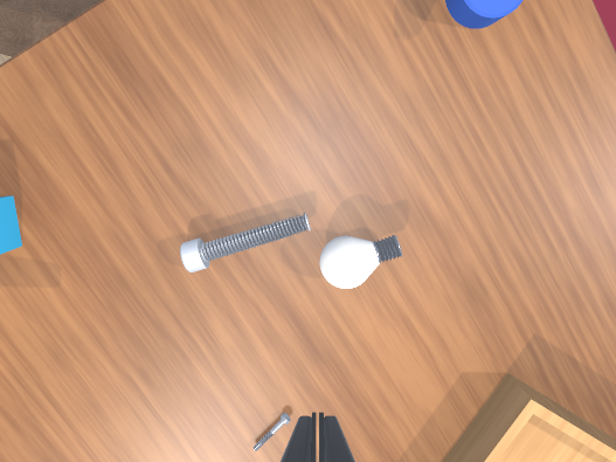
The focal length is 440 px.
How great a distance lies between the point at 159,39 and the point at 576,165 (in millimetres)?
219

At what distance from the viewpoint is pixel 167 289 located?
0.237 m

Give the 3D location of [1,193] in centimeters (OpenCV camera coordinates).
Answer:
(-15.1, -1.9, 22.6)

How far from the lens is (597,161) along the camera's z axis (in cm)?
22.5

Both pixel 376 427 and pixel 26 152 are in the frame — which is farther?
pixel 376 427

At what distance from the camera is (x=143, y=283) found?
0.773 ft

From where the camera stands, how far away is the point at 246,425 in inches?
9.95

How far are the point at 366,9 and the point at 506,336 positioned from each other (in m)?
0.187

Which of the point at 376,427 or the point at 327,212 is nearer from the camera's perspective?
the point at 327,212

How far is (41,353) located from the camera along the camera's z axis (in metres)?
0.243

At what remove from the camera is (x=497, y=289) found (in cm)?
23.9

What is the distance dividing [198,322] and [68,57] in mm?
144

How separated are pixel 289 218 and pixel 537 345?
15.6 cm

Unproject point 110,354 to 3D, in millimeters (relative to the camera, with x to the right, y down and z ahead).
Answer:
(-104, 65, 243)

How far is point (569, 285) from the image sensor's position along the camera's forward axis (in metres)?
0.239

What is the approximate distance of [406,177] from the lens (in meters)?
0.226

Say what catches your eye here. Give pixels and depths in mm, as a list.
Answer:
- bulb (355,259): 209 mm
- bolt (239,241): 220 mm
